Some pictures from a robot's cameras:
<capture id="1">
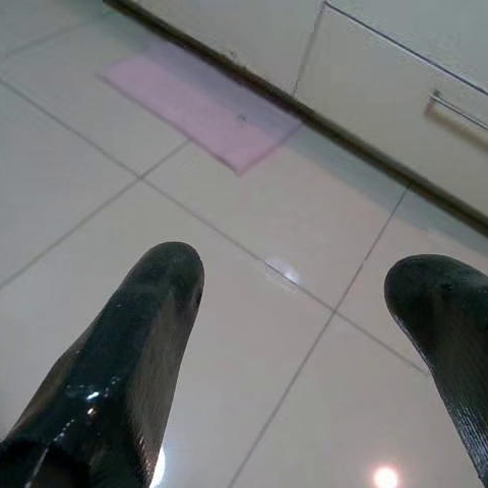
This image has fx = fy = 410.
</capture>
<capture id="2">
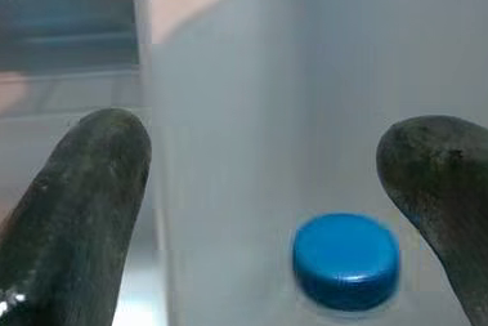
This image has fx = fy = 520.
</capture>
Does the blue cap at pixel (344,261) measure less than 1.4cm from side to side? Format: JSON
{"answer": false}
